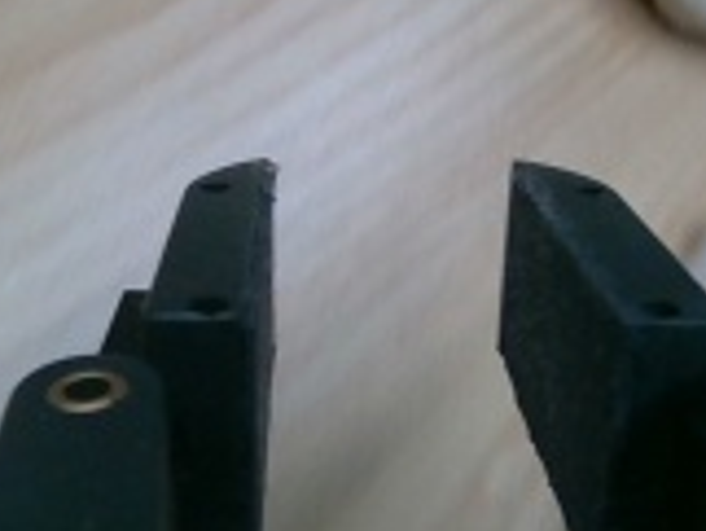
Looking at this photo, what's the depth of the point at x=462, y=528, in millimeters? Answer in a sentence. The camera is separated from the point at x=462, y=528 by 133 millimeters.
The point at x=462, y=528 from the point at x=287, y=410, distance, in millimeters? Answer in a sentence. The point at x=287, y=410 lies at a distance from the point at x=462, y=528 of about 29 millimeters.
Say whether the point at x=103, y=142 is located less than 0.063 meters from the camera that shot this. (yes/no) No
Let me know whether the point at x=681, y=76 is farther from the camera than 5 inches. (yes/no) Yes
